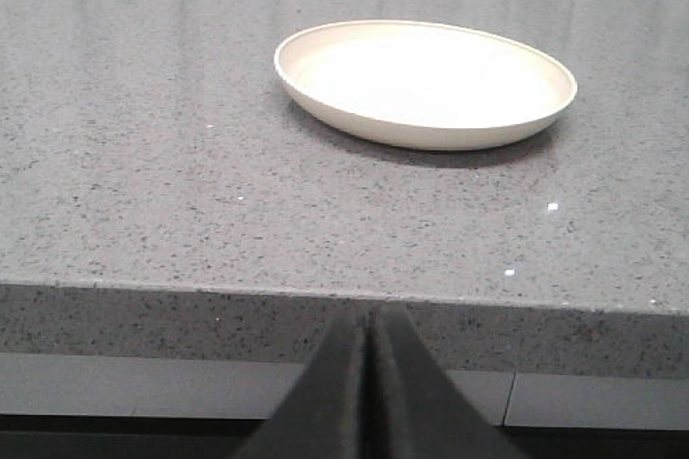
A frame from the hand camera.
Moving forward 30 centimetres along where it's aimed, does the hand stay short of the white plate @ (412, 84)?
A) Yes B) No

A)

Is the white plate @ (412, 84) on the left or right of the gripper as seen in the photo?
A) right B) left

A)

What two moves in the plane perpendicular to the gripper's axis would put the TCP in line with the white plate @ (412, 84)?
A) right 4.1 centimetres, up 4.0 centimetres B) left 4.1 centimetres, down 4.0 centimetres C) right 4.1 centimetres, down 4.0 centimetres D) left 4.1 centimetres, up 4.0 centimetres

C)

